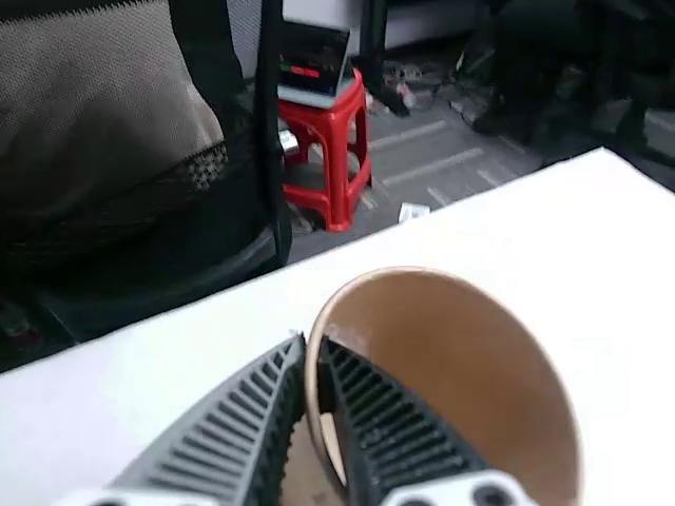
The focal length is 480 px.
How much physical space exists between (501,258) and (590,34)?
766mm

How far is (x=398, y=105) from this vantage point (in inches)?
48.88

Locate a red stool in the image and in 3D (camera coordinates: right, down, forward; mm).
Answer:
(328, 138), at (4, -197, 870)

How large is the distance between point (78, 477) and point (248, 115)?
41.4cm

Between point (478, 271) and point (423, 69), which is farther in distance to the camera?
point (423, 69)

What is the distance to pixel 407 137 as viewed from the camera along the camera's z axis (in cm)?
118.7

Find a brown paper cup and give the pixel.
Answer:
(454, 369)

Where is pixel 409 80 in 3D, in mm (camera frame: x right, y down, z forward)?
(228, -457, 1321)

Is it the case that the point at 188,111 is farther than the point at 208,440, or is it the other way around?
the point at 188,111

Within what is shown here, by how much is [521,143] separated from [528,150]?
0.025 meters

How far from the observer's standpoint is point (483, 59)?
4.178 ft

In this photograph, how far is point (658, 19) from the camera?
2.767 feet

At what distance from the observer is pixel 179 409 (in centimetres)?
34.2

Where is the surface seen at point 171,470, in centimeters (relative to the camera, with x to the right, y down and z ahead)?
(-2.6, 3.8, 8.1)

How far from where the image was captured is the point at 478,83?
1325 millimetres

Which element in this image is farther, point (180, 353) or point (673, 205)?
point (673, 205)

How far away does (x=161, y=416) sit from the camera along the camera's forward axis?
34.0 centimetres

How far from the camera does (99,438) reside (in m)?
0.331

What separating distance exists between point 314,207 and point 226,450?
88.2cm
